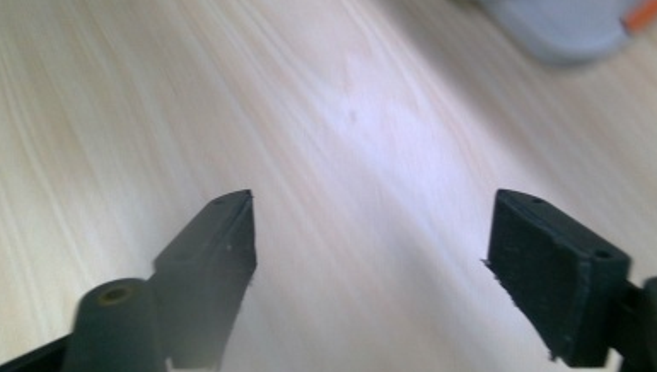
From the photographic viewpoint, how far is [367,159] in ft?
0.57

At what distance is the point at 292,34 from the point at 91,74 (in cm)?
11.5

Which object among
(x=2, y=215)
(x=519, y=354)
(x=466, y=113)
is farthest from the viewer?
(x=2, y=215)

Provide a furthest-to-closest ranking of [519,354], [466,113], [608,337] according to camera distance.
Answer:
[466,113]
[519,354]
[608,337]

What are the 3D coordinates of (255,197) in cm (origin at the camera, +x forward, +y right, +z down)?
(17.8, -3.5, 0.5)

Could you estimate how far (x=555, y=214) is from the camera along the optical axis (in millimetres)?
81

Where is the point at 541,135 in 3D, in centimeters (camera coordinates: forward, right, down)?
(16.5, 9.7, -2.3)

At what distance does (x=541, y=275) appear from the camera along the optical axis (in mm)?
77

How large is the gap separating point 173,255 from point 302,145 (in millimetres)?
117

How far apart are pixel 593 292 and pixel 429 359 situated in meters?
0.10

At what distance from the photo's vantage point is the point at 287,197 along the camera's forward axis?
175 mm

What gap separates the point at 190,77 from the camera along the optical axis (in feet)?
0.66

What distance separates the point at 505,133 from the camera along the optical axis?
16.8 centimetres

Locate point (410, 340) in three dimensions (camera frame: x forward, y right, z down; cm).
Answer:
(15.2, 3.4, 6.4)

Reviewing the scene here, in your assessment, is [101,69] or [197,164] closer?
[197,164]

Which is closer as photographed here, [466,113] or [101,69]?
[466,113]

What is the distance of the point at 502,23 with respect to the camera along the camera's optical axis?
180 millimetres

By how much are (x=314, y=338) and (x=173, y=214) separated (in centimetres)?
8.9

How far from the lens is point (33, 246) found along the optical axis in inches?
7.35

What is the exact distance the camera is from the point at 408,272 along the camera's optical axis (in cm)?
15.9

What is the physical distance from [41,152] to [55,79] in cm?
4.4

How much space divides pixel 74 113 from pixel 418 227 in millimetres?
192

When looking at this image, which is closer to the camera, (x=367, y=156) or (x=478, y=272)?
(x=478, y=272)
